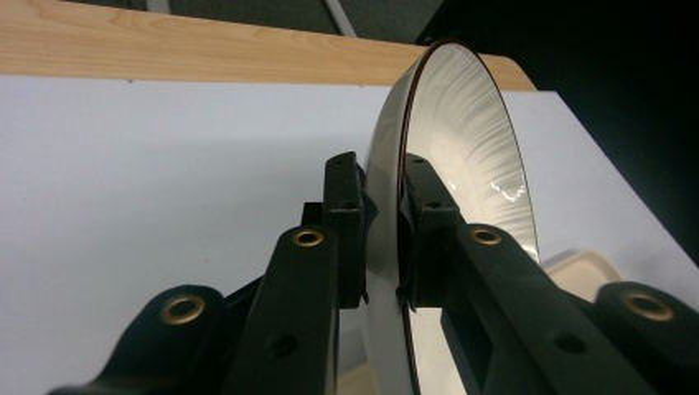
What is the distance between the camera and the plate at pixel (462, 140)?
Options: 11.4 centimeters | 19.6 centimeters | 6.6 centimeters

19.6 centimeters

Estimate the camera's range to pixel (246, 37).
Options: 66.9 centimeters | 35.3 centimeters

35.3 centimeters

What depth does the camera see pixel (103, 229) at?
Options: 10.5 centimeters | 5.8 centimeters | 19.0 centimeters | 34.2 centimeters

19.0 centimeters

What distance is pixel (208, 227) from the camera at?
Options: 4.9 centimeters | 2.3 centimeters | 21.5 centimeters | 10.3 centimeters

21.5 centimeters

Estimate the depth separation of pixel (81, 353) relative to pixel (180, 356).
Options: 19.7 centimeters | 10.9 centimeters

10.9 centimeters

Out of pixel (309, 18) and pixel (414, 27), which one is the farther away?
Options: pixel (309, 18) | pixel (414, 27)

pixel (414, 27)

